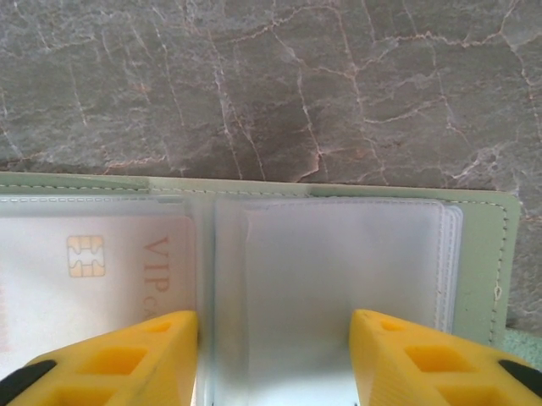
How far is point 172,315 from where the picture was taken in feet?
0.28

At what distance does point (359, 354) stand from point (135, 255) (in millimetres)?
64

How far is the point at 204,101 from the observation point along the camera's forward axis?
0.09 metres

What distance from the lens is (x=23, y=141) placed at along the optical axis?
0.09m

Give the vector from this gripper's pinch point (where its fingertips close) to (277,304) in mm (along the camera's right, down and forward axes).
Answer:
(0, -8, -7)

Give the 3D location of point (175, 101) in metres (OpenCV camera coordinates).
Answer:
(-0.026, -0.026, 0.087)

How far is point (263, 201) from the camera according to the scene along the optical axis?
86 mm

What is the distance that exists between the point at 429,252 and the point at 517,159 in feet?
0.12

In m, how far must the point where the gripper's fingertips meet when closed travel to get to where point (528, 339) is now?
0.08

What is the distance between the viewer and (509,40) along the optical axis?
0.09 m

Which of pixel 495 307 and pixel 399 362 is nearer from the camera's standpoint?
pixel 399 362

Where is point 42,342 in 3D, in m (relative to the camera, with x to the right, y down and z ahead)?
(-0.062, 0.038, 0.087)

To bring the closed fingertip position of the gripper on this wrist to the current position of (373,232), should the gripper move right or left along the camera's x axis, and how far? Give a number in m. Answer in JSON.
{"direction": "right", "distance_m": 0.025}

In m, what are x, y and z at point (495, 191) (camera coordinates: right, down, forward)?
(0.063, -0.002, 0.094)

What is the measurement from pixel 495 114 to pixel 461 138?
0.036ft

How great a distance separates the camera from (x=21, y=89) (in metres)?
0.09

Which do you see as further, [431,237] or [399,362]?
[431,237]

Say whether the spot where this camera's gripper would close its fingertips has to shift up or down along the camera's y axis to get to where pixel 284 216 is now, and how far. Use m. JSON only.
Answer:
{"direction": "up", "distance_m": 0.031}

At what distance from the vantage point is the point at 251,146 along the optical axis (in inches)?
3.52

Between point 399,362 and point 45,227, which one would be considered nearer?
point 399,362

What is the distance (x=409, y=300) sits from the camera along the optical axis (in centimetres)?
9.0

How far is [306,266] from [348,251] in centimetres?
1.2

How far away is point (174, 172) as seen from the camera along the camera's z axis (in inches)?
3.54

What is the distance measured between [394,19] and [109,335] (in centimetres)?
10.3

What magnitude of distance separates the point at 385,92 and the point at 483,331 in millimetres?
78
